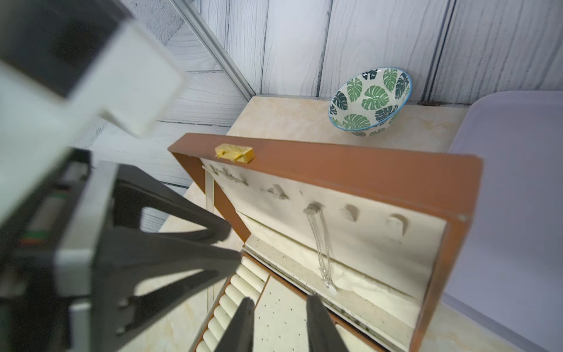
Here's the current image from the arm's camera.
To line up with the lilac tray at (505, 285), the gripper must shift right.
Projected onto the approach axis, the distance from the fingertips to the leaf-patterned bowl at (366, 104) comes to 12.7 inches.
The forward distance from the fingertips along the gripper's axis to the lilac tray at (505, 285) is 2.8 inches.
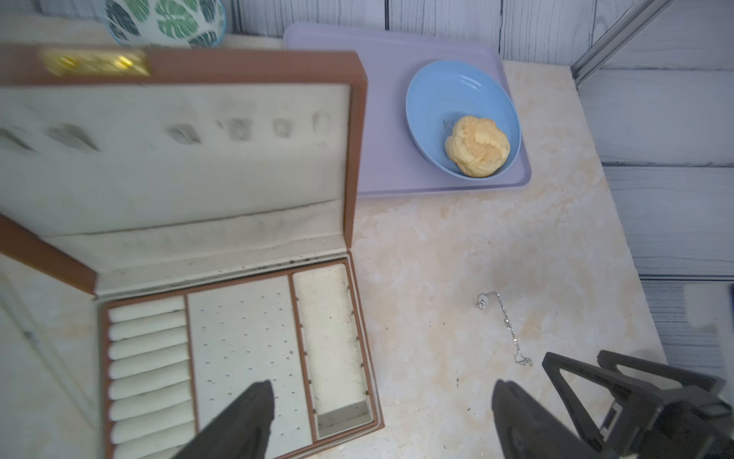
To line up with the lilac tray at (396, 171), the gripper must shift right.
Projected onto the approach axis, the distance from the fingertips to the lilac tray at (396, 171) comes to 12.5 inches.
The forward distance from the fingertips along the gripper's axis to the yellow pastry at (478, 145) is 13.1 inches.
